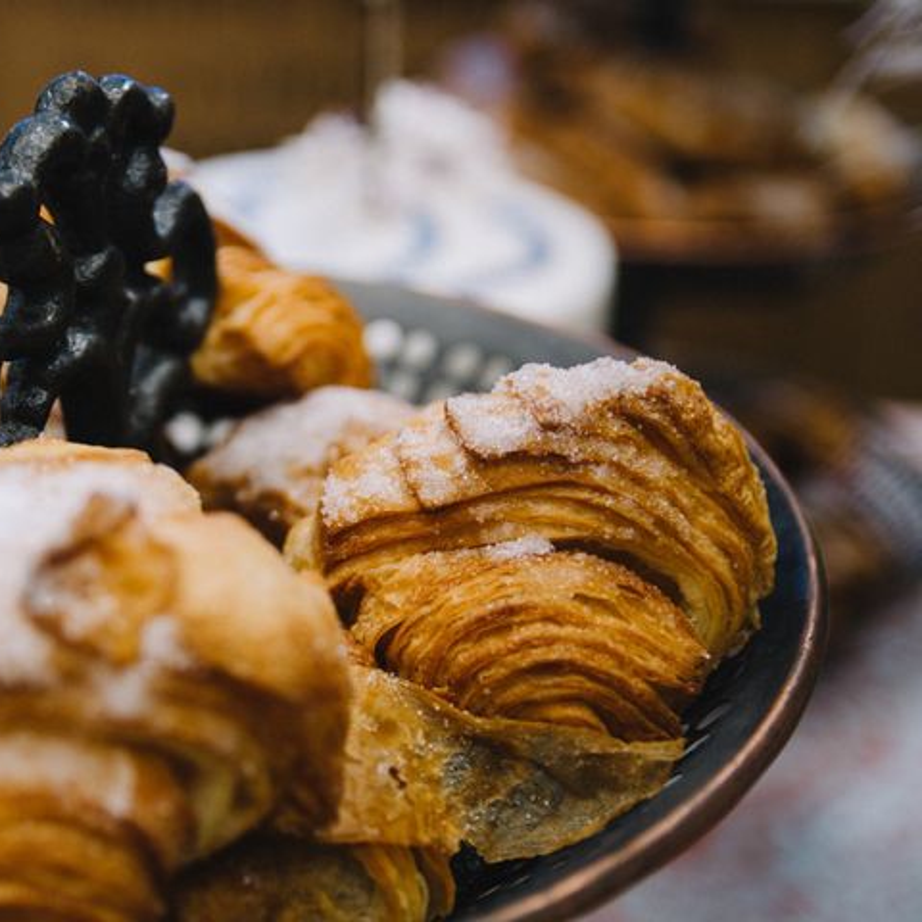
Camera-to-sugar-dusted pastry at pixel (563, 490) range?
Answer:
~0.369 metres
